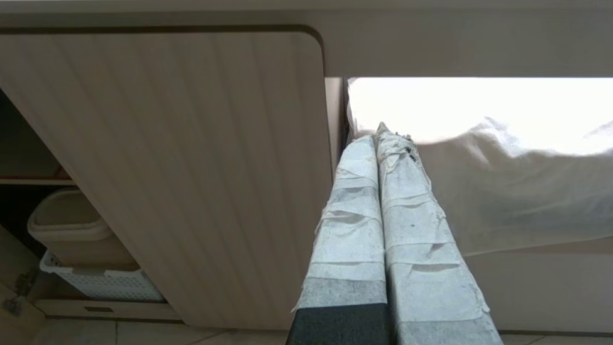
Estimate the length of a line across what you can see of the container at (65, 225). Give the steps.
True size ≈ 20.0 cm
Edge pixels: (44, 198), (100, 268)
Size in pixels = √((100 - 44)² + (268 - 198)²) = 90 px
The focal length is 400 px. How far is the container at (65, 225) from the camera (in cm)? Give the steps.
Depth = focal length × true size / size in pixels = 400 × 20.0 / 90 = 88.9 cm
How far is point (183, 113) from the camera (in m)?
0.492
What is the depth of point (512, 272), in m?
0.775
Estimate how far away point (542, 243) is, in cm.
72.8
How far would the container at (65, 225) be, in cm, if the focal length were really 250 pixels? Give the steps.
Depth = focal length × true size / size in pixels = 250 × 20.0 / 90 = 55.6 cm
